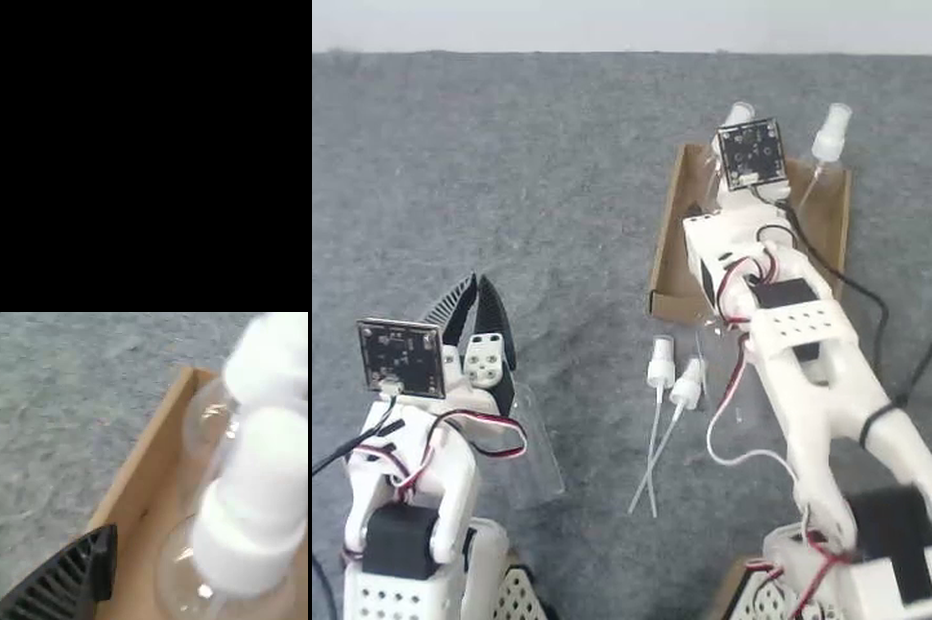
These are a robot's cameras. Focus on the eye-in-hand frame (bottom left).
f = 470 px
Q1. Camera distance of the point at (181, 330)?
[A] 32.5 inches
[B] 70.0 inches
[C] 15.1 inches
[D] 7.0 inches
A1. [C]

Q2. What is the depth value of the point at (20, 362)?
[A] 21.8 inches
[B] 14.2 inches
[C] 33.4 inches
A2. [B]

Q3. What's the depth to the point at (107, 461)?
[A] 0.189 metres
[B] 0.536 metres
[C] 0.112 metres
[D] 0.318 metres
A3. [D]

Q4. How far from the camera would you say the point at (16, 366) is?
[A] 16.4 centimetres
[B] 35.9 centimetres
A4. [B]

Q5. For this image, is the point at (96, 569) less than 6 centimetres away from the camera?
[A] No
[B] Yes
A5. [A]

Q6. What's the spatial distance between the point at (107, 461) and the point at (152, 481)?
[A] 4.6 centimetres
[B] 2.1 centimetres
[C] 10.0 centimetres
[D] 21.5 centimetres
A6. [A]

